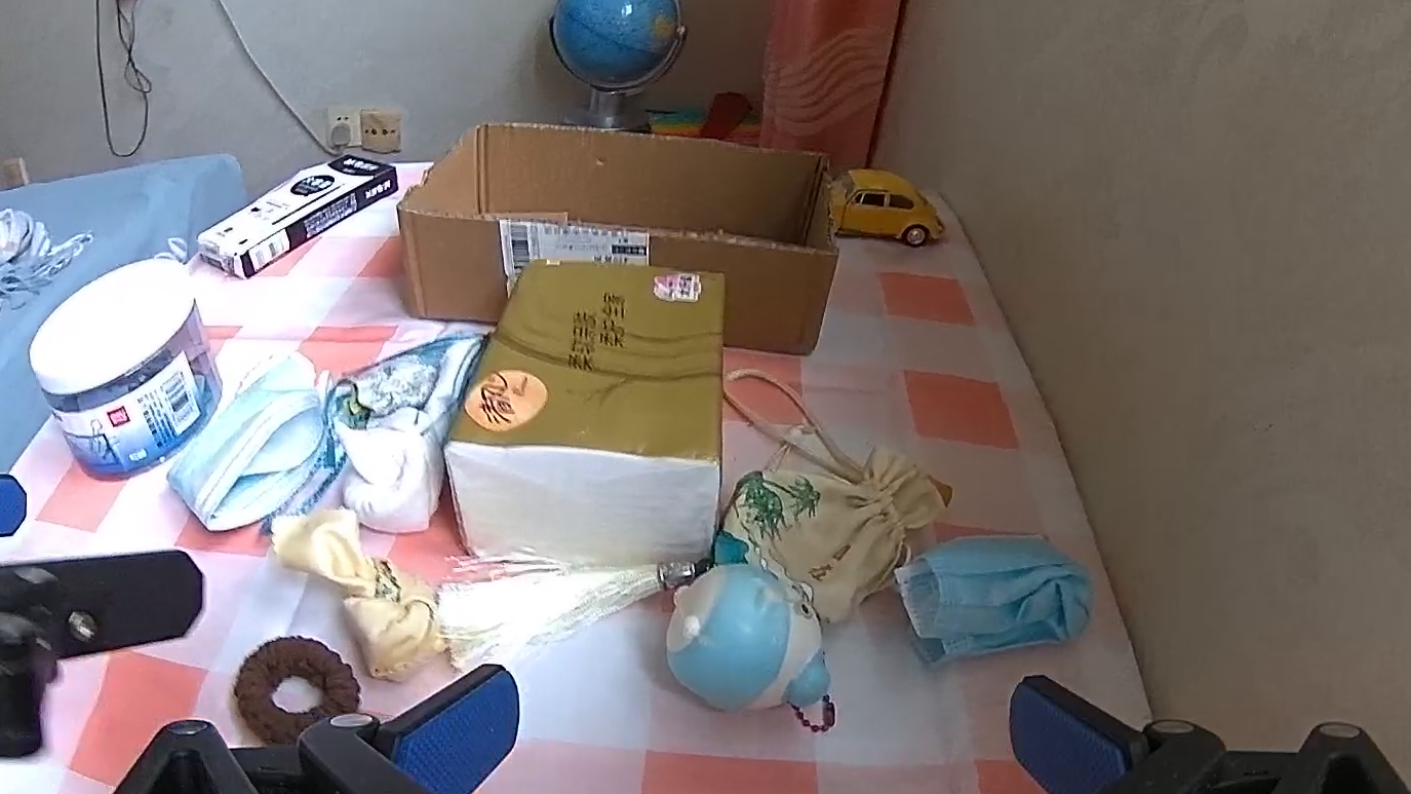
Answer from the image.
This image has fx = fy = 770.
If a robot correctly reported which side of the blue toy at 744,641 the blue face mask at 978,595 is on, what did it report, left or right?
Right.
In 'the blue face mask at 978,595 is ___ the camera than the yellow toy car at 870,200', which phrase, closer to or farther from, would make the sentence right?
Closer to.
Suppose a fan blew on the blue face mask at 978,595 from the side that faces the centre of the picture. Which way would it get pushed, left or right?
Right.
Would `dist(the yellow toy car at 870,200) > dist(the blue face mask at 978,595)` evaluate to true, with dist measured from the camera?
Yes.
